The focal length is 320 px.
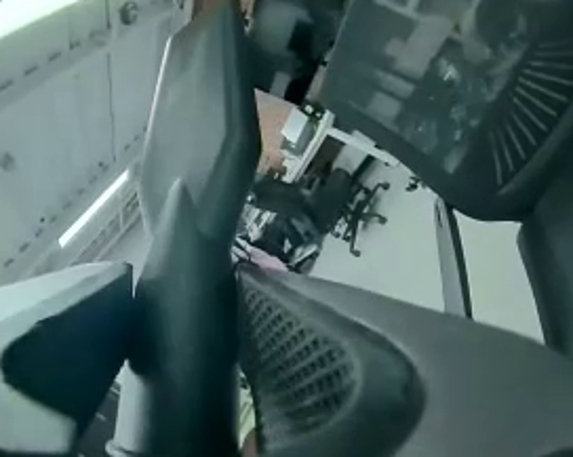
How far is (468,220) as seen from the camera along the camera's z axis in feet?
5.593

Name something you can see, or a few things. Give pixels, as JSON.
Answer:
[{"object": "nozzle", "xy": [196, 262]}]

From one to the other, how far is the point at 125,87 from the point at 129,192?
214.6cm

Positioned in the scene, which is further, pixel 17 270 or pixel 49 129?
pixel 17 270

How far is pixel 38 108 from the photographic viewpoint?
6.797ft

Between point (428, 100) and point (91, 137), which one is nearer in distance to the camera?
point (428, 100)

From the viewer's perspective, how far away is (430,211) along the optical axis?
2.126m

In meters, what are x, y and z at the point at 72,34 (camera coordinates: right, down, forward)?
(-1.760, -1.557, 1.913)

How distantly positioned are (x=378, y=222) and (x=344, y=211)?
29.7cm

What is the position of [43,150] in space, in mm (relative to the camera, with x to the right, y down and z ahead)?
(-2333, -620, 2457)

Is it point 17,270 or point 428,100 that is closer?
point 428,100

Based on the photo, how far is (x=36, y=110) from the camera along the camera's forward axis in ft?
6.766

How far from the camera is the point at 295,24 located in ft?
7.833

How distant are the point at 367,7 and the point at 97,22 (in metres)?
2.782

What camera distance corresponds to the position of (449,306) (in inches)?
20.82

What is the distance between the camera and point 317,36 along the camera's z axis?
2.448 metres

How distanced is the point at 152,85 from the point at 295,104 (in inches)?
85.34

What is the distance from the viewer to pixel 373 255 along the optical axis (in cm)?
269.7
